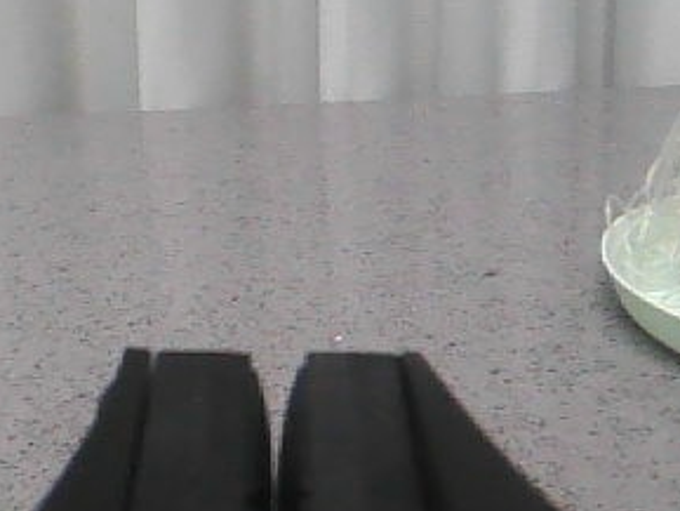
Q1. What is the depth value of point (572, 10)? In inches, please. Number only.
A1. 31.6

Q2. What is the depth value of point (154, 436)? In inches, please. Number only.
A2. 4.0

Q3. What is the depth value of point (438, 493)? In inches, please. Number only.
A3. 3.6

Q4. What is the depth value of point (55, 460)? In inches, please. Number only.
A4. 13.8

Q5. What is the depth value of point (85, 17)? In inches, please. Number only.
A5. 30.8

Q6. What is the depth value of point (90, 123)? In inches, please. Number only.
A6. 30.4

